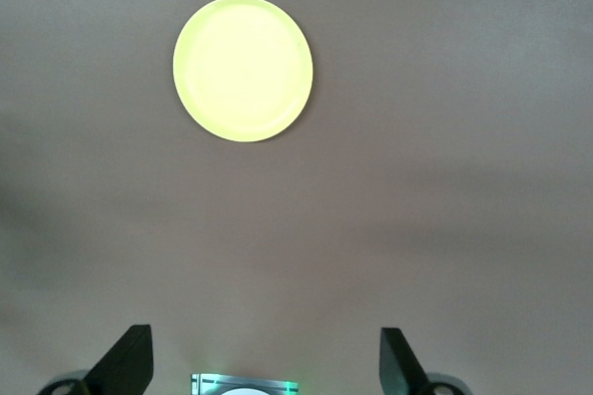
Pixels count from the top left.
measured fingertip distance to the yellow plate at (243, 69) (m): 0.43
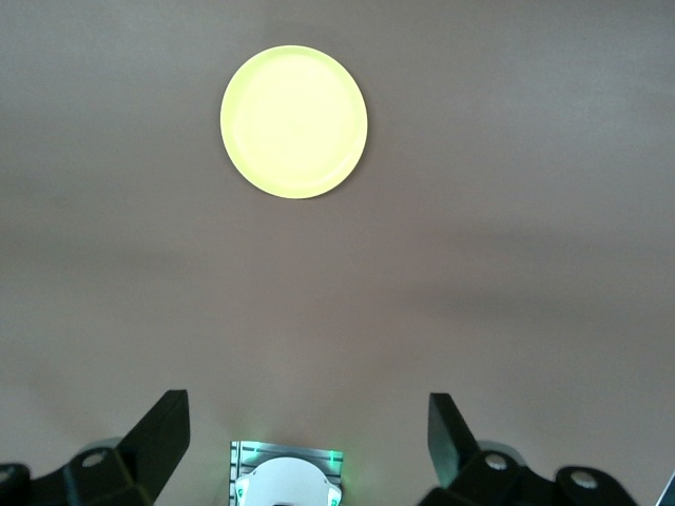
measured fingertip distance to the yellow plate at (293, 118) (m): 0.43
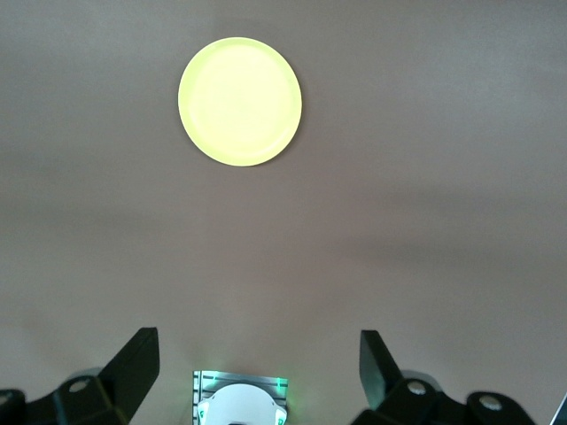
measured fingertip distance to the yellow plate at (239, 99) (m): 0.43
